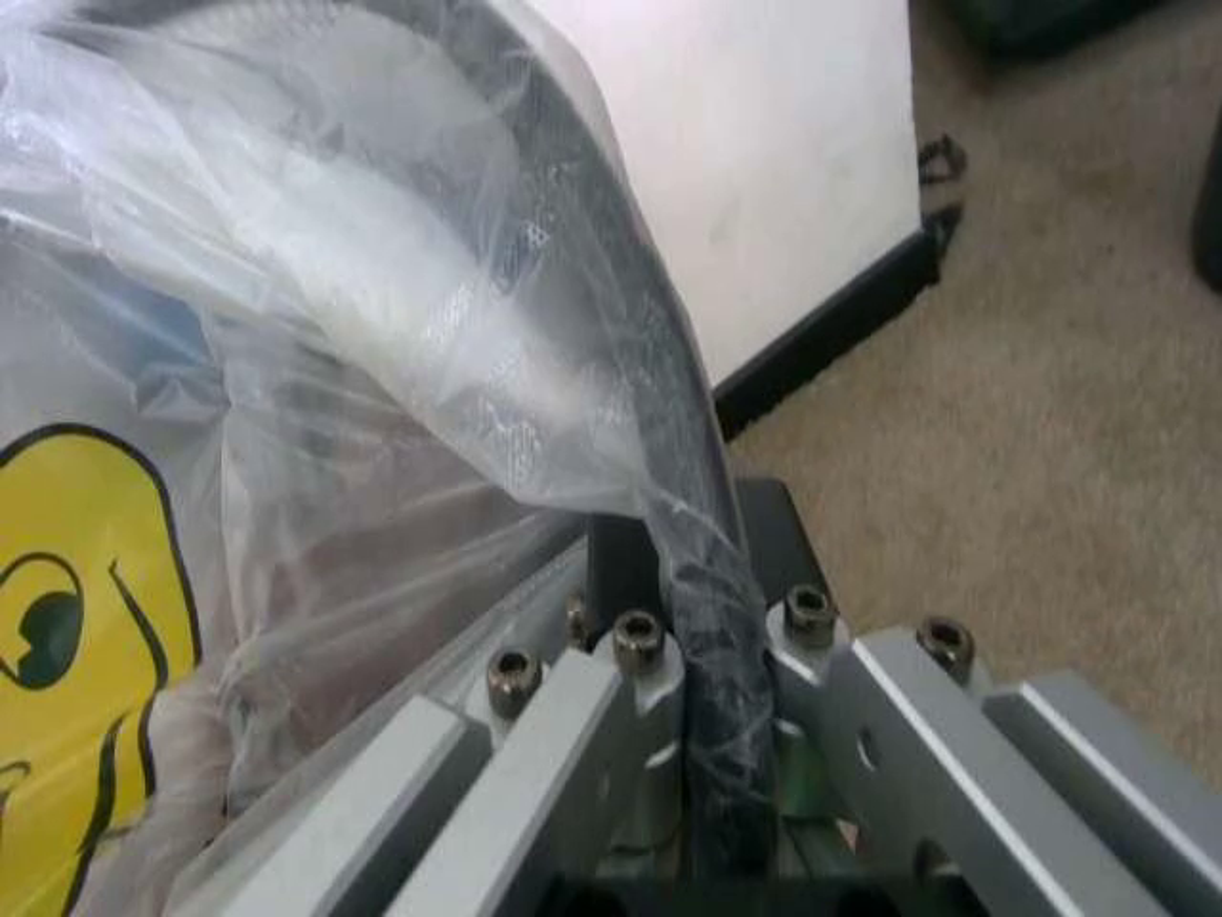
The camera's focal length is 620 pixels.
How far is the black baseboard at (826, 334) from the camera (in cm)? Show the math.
Actual size ≈ 4.6 cm
Opposite edges: (811, 313), (841, 353)
Apparent size = √((841 - 811)² + (353 - 313)²) = 50 px
Depth = focal length · actual size / apparent size = 620 · 4.6 / 50 = 57.0 cm
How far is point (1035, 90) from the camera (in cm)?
64.4
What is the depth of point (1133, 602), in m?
0.379
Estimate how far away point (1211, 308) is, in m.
0.449
